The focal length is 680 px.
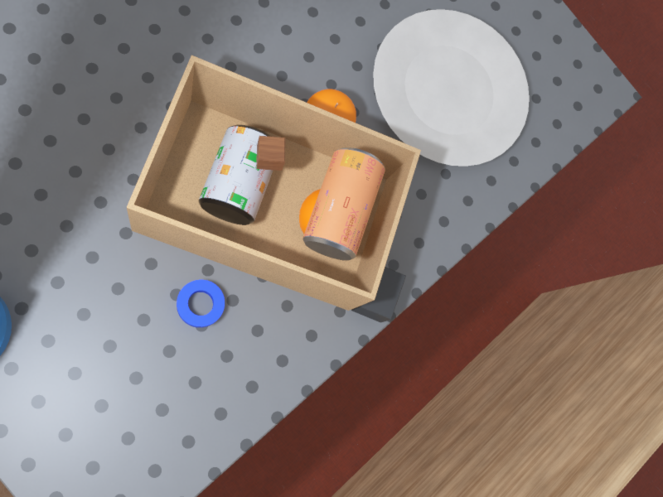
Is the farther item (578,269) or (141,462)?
(578,269)

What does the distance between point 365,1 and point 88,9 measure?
39.2 centimetres

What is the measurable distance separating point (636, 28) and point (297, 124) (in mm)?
1533

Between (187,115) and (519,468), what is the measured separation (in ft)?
2.303

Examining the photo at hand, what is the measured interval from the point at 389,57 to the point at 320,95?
0.151 meters

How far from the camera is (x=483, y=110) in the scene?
3.335ft

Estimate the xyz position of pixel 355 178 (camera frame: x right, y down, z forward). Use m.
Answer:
(0.027, -0.081, 0.788)

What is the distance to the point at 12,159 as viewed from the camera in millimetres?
851

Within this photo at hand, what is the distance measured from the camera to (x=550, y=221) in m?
1.802

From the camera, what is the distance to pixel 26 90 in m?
0.871

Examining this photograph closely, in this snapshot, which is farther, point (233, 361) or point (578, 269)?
point (578, 269)

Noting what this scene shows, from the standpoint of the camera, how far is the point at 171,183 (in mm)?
888

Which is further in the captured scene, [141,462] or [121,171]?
[121,171]

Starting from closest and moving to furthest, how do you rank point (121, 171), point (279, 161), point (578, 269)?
1. point (279, 161)
2. point (121, 171)
3. point (578, 269)

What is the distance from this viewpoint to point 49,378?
31.99 inches

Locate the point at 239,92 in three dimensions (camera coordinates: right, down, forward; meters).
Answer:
(-0.113, -0.194, 0.844)

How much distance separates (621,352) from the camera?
3.661ft

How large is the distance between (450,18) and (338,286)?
482 millimetres

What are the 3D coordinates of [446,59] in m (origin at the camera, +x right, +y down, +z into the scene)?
(0.172, -0.283, 1.019)

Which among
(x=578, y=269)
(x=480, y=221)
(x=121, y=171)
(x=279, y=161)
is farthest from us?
(x=578, y=269)

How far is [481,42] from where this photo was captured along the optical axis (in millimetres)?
1030

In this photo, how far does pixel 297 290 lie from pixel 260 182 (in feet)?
0.492

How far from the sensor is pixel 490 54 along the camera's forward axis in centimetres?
103.1
